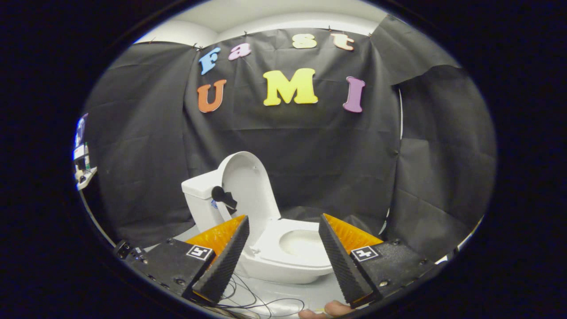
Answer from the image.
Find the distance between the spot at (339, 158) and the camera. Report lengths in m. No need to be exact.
Looks like 1.04 m.
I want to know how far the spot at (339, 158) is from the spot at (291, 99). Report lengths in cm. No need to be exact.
Close to 62 cm.
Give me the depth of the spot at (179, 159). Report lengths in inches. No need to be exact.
The camera is 42 in from the spot at (179, 159).
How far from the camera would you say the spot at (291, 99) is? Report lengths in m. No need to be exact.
Roughly 0.95 m from the viewpoint.
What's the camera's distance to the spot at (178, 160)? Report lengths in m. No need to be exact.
1.05 m, roughly.
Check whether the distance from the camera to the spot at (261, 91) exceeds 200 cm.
No
